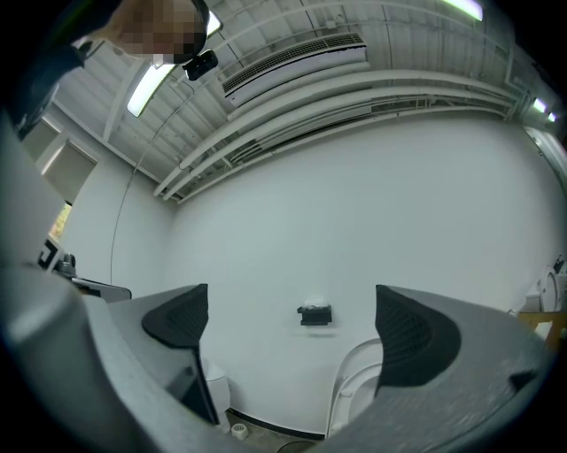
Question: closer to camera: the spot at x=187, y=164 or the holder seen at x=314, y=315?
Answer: For the spot at x=187, y=164 versus the holder seen at x=314, y=315, closer to the camera is the holder seen at x=314, y=315.

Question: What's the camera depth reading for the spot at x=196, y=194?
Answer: The depth of the spot at x=196, y=194 is 1905 millimeters.

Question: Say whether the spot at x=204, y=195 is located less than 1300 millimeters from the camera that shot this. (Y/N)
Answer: N.

